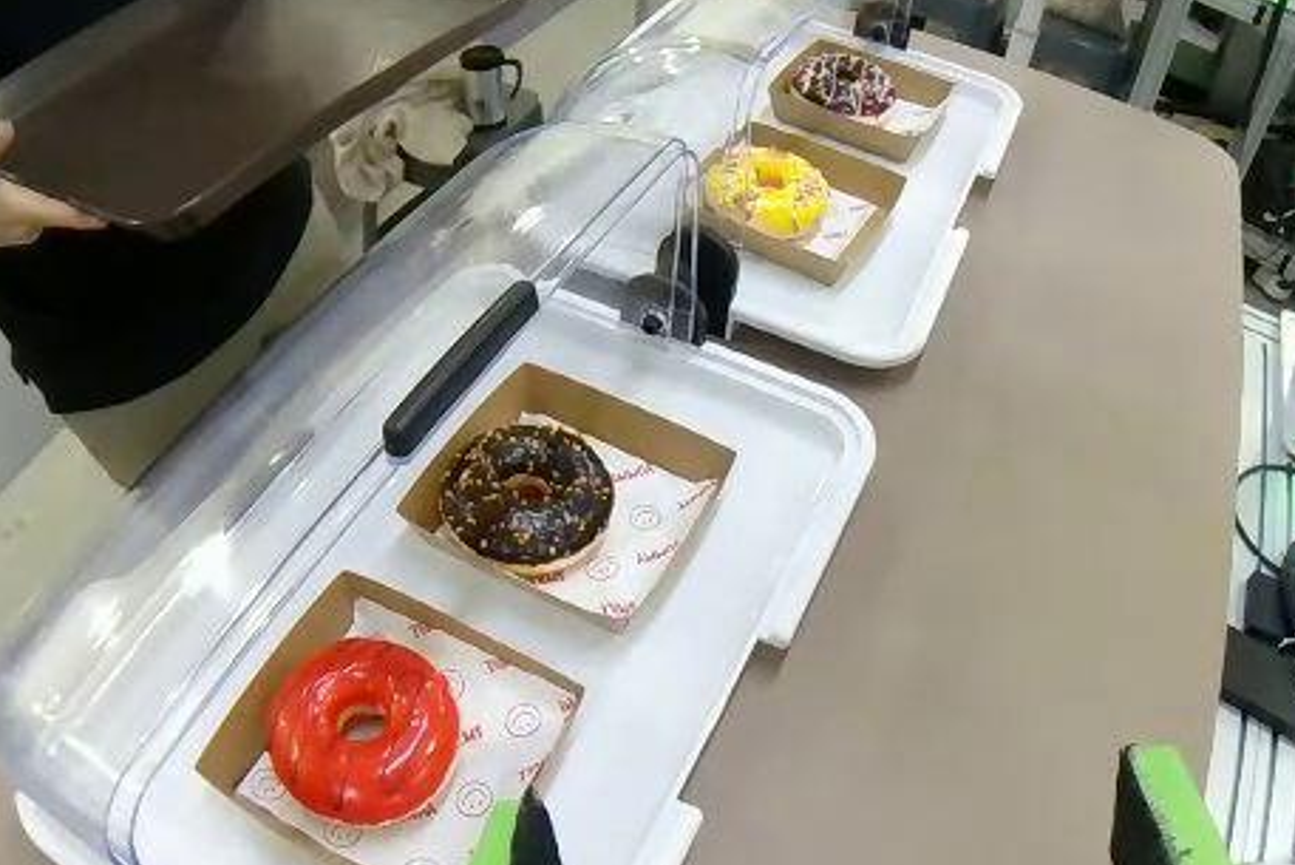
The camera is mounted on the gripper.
The real-world width of the chocolate donut at column 528, row 492 is close to eighty-eight millimetres.
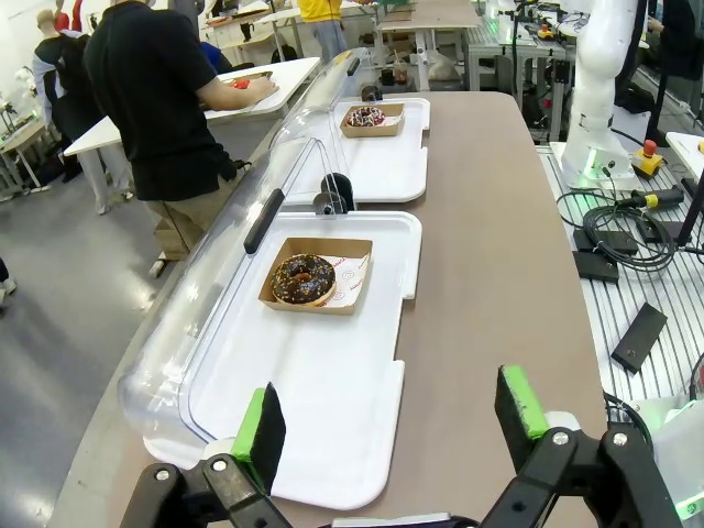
The real-world width of the donut at column 304, row 279 is close to eighty-nine millimetres.
